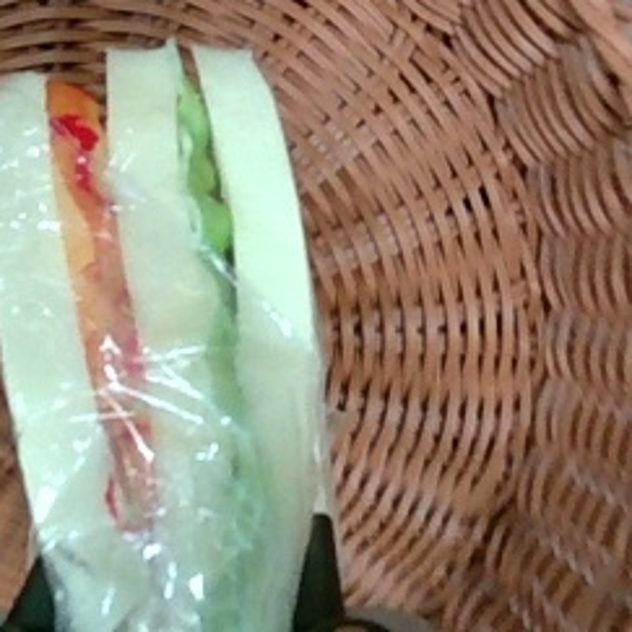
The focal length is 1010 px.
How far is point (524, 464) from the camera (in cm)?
25.1
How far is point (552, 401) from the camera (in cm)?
24.4
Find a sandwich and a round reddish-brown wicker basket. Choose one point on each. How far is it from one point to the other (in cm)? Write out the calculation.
Sandwich: at (157, 316), depth ≈ 14.3 cm
Round reddish-brown wicker basket: at (537, 188), depth ≈ 23.7 cm
Gap across the image ≈ 7.6 cm
Depth gap = 23.7 − 14.3 = 9.4 cm
Straight-line distance = √(gap across the image² + depth gap²) = √(7.6² + 9.4²) = 12.1 cm
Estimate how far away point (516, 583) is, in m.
0.243
